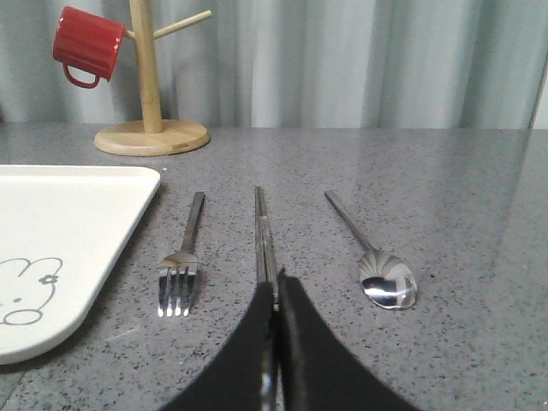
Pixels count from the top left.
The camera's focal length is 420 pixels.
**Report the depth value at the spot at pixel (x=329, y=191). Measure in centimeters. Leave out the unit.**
43.0

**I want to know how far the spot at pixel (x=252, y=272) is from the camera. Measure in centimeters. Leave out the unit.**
29.5

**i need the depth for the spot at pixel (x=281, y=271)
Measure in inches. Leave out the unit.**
11.3

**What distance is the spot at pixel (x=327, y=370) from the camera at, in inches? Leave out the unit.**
2.8

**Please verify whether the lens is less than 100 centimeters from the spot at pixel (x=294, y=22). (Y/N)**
Y

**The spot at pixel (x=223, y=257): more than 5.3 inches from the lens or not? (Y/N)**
Y

